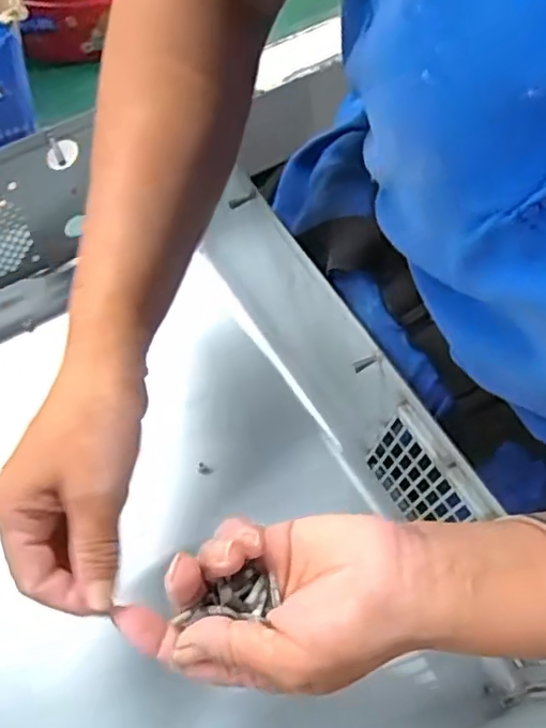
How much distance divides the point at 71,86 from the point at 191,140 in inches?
14.67

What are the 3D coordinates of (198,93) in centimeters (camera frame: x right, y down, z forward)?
(-3.6, -11.5, 30.4)

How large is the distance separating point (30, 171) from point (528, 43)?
32.0cm

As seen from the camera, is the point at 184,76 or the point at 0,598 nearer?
the point at 184,76

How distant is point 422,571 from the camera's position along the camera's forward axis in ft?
0.84

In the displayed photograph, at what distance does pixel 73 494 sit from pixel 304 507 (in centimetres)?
20.9

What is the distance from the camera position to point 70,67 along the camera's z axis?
617 millimetres

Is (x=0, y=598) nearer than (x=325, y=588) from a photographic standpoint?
No

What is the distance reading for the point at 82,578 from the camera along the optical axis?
0.25m

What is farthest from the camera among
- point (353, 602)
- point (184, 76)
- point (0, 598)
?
point (0, 598)

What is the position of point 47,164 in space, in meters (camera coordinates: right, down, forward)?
(-0.149, -0.125, 0.426)

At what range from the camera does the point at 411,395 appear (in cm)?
35.5

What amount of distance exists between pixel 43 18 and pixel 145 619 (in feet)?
1.74

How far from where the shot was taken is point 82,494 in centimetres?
24.8

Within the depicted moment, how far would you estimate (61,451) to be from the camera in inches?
9.83

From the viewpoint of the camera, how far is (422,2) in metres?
0.21

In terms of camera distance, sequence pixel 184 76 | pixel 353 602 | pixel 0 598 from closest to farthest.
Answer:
pixel 353 602
pixel 184 76
pixel 0 598

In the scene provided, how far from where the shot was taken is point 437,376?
1.165 feet

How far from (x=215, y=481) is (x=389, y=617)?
20.1cm

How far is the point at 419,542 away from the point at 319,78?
0.50 meters

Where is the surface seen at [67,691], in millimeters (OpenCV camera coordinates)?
(-126, 202, 362)

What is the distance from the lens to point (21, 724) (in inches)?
13.46
